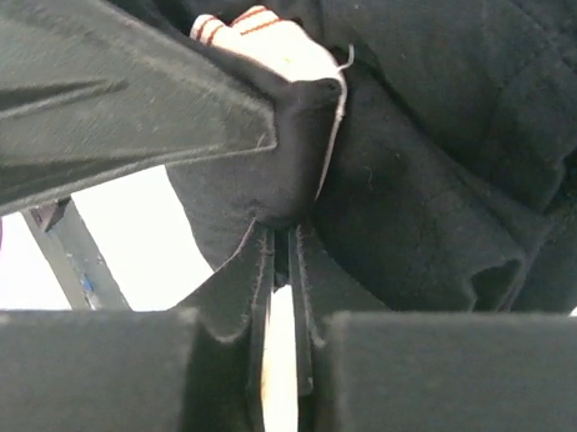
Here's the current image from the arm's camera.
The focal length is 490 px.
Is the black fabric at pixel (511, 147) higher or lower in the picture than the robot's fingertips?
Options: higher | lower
higher
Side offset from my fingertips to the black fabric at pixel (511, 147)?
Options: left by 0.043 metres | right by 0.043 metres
right by 0.043 metres
